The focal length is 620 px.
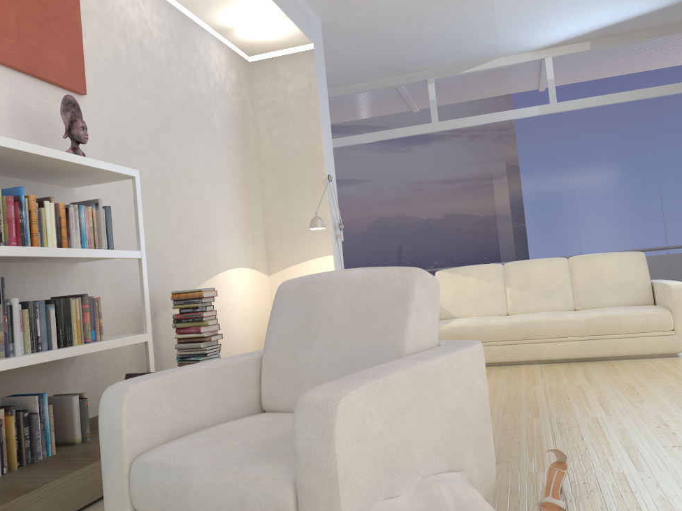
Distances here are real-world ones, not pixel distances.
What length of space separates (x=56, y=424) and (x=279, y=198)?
12.1ft

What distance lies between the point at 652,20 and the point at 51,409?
7.67 meters

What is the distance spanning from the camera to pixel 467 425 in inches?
73.3

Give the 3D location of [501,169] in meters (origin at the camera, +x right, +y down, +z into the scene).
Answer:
(2.13, -1.14, 8.22)

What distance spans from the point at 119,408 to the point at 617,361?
13.6 ft

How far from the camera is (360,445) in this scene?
141cm

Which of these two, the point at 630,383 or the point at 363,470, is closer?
the point at 363,470

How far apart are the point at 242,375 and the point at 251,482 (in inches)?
28.4

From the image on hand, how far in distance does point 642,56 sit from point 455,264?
6.69 metres

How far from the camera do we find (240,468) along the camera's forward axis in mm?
1554

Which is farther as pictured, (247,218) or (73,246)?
(247,218)

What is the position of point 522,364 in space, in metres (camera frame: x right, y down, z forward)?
(1.49, 0.89, 5.10)

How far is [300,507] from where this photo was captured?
1.41m

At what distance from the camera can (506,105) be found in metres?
15.8

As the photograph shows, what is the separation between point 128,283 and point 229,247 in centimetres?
155

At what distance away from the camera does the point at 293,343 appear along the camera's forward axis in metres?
2.18

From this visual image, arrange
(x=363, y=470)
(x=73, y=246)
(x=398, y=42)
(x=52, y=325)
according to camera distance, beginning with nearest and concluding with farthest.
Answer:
1. (x=363, y=470)
2. (x=52, y=325)
3. (x=73, y=246)
4. (x=398, y=42)

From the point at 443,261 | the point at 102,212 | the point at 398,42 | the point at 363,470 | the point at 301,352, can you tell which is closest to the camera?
the point at 363,470

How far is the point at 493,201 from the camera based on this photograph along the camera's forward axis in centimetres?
1485

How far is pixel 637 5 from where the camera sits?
692cm

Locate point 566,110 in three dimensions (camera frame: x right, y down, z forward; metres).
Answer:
(2.90, -1.87, 7.98)

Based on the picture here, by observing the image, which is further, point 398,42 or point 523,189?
point 523,189

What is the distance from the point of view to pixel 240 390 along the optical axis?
86.3 inches
